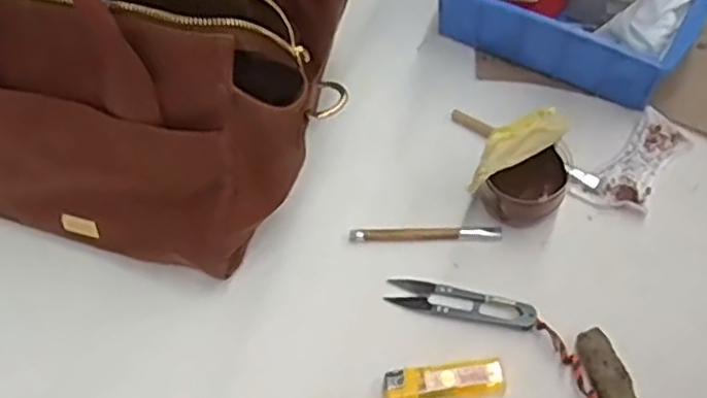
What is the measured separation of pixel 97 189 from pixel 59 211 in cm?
5.0

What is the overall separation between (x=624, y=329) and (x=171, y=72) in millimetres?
335

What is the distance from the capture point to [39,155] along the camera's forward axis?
0.482 metres

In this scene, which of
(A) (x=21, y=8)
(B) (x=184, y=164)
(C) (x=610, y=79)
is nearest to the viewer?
(A) (x=21, y=8)

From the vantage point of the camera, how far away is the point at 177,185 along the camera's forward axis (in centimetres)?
47.0

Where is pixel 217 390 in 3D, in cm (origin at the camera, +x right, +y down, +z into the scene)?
(-9.9, 14.0, 52.8)

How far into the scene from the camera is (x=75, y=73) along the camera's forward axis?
0.423m

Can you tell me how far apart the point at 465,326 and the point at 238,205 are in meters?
0.176

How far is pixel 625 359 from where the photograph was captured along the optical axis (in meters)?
0.474

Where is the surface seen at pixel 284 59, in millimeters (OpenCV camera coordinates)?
(-40, -81, 416)

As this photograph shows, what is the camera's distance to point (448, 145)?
570 mm

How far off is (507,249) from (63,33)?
0.326m

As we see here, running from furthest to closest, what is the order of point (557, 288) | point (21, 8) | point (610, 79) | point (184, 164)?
point (610, 79) > point (557, 288) > point (184, 164) > point (21, 8)

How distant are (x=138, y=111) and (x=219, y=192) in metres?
0.074

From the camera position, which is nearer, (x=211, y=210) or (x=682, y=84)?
(x=211, y=210)

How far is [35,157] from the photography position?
0.486 m

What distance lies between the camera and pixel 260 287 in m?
0.544

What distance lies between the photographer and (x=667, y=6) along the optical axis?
0.553 metres

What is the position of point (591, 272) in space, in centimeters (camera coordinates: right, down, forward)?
(16.7, 5.2, 50.7)

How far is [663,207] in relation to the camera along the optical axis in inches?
20.98

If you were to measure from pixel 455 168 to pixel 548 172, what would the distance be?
71 mm

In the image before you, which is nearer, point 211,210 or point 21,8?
point 21,8

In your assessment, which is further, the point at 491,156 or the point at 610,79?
the point at 610,79
